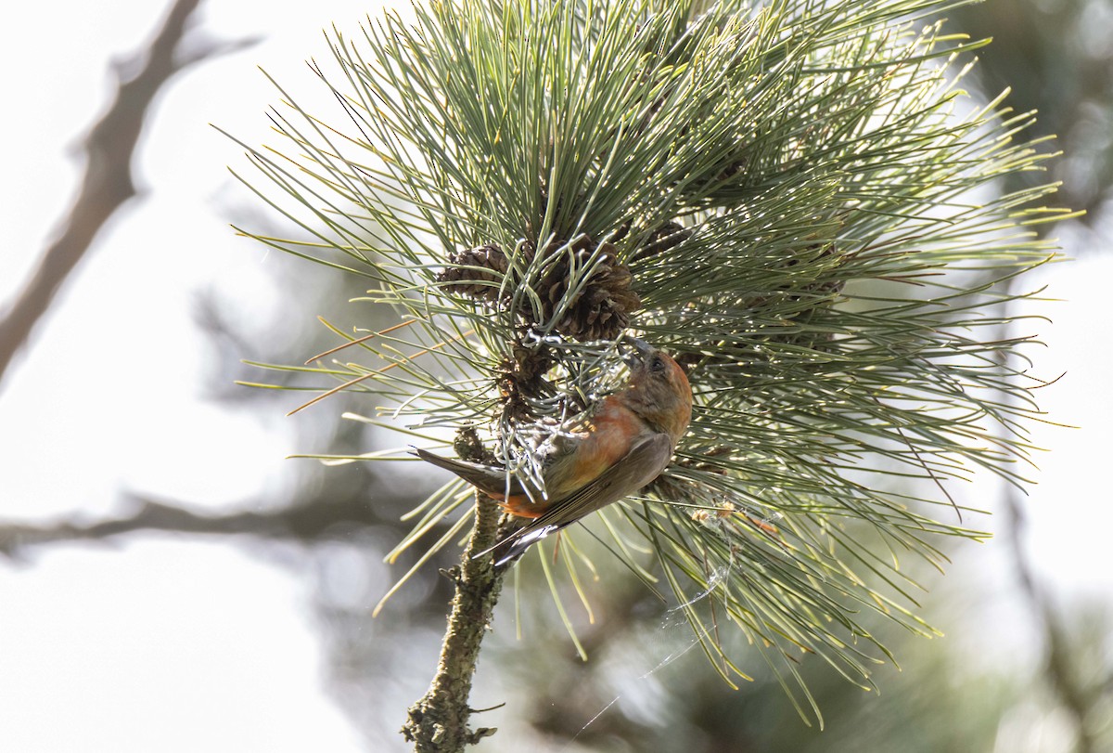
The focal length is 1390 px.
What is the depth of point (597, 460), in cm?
67.0
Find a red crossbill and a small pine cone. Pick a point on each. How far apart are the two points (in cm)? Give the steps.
Red crossbill: at (592, 453), depth ~ 66.8 cm
Small pine cone: at (475, 275), depth ~ 70.9 cm
Offset across the image ~ 10.7 cm
Depth offset = 70.9 - 66.8 = 4.1 cm
Distance = sqrt(offset across the image**2 + depth offset**2) = sqrt(10.7**2 + 4.1**2) = 11.5 cm
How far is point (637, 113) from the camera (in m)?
0.696
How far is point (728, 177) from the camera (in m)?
0.765
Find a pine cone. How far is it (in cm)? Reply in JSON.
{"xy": [592, 296], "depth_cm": 69.2}
